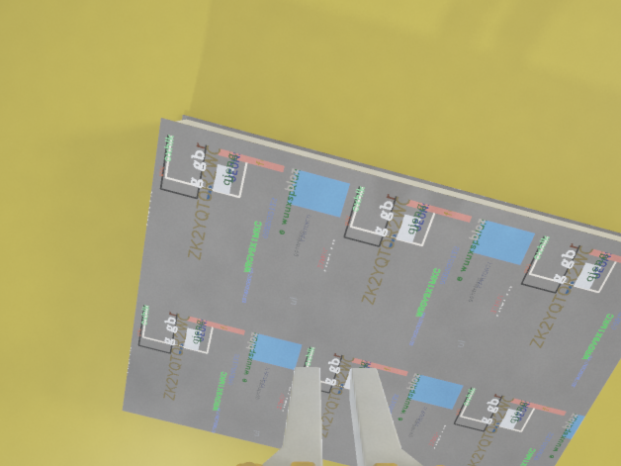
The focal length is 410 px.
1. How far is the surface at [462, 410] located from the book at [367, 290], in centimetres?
About 8 centimetres apart.
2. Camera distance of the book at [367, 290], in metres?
About 0.18 metres from the camera.
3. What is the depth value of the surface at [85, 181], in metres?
0.20 metres.
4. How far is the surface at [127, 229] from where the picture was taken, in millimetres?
The surface at [127, 229] sits about 203 millimetres away.
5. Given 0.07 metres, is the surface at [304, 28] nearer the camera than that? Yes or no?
No
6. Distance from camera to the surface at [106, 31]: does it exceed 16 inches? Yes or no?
No
